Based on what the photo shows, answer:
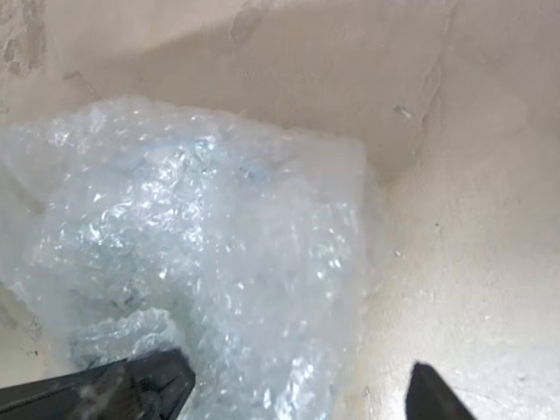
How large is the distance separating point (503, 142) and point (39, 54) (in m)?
0.28

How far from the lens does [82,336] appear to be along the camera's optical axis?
18.1 cm

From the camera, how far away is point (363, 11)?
18.4 centimetres

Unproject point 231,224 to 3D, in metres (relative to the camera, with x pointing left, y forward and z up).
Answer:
(0.017, 0.162, -0.004)

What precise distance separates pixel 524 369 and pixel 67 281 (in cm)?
17.3

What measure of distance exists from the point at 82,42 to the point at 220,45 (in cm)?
10.8

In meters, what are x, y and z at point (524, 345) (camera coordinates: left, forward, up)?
(-0.088, 0.173, -0.044)

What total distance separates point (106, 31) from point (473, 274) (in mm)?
230

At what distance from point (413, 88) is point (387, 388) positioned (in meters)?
0.12

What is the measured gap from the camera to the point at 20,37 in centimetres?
29.9

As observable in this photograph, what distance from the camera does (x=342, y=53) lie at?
0.19 meters

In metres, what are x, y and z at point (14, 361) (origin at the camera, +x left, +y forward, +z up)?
(0.191, 0.338, -0.099)

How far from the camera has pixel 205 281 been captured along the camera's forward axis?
0.540 ft

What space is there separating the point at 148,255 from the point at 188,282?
18 mm

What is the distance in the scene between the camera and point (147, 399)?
0.548 feet

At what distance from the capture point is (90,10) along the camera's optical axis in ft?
0.86

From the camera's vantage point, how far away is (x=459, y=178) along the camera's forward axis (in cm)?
17.5

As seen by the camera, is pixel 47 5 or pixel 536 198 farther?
pixel 47 5

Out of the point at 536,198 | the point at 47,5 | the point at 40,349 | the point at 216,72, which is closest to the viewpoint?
the point at 536,198

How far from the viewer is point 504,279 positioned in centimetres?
17.3

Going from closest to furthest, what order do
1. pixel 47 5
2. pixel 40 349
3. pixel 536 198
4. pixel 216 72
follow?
pixel 536 198 → pixel 216 72 → pixel 47 5 → pixel 40 349

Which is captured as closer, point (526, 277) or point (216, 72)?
point (526, 277)

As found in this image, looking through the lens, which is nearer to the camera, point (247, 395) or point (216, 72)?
point (247, 395)
